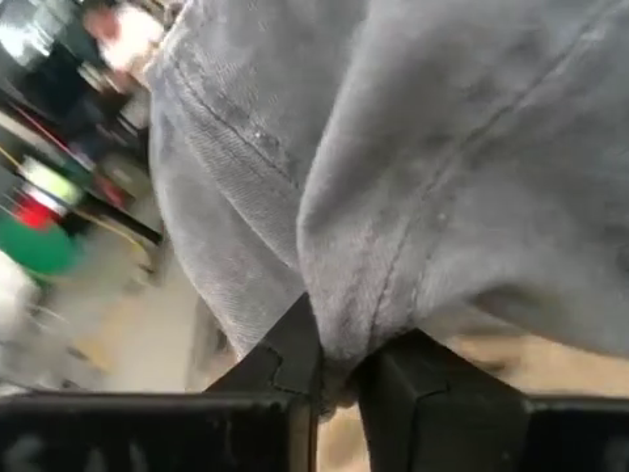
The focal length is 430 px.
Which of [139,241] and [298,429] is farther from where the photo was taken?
[139,241]

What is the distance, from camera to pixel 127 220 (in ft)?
10.105

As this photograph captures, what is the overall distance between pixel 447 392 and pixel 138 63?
314.8 centimetres

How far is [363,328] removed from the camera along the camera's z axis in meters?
0.085

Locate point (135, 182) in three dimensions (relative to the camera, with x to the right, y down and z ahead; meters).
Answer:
(-1.634, -0.483, 3.786)

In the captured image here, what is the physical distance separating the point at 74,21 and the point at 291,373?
394.5 centimetres

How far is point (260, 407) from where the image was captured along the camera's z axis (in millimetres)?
34

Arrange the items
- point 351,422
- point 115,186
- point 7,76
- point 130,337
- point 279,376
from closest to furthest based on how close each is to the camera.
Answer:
point 279,376 → point 351,422 → point 130,337 → point 7,76 → point 115,186

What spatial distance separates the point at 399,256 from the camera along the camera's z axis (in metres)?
0.080

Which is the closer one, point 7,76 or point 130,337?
point 130,337

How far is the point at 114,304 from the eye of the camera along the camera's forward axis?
320.2cm

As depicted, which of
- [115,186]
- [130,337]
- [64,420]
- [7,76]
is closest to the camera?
[64,420]

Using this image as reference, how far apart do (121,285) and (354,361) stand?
3632 millimetres

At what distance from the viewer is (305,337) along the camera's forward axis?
7.9cm

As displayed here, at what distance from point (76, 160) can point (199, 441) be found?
2.785m

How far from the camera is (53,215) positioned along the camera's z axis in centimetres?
243.2

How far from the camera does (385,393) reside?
0.248 ft

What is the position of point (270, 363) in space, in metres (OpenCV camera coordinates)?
(-0.007, 0.021, 0.068)

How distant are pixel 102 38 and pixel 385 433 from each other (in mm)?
3224

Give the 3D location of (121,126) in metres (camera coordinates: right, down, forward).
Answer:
(-1.016, -0.574, 2.174)

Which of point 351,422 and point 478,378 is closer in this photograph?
point 478,378

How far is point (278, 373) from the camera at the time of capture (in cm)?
6.5

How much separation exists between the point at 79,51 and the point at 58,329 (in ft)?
7.956
